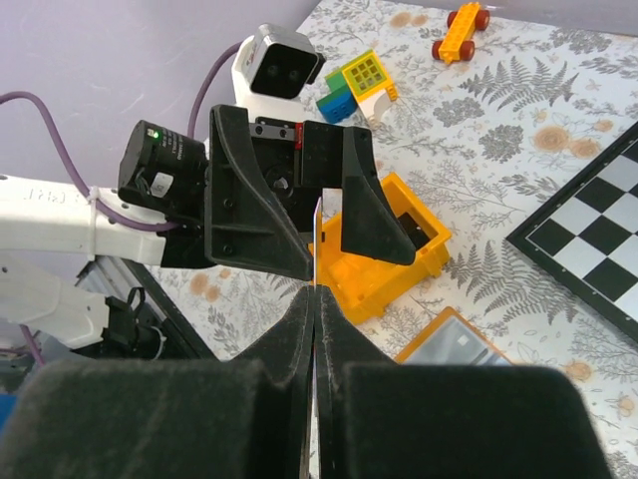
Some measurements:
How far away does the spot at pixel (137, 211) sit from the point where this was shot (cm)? 35.2 centimetres.
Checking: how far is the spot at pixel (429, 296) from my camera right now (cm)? 49.3 centimetres.
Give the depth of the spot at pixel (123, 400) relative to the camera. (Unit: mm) 32 millimetres.
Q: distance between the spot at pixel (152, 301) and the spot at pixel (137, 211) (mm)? 396 millimetres.
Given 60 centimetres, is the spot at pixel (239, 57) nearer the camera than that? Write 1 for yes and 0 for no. 1
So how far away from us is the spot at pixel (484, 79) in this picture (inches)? 23.3 inches.
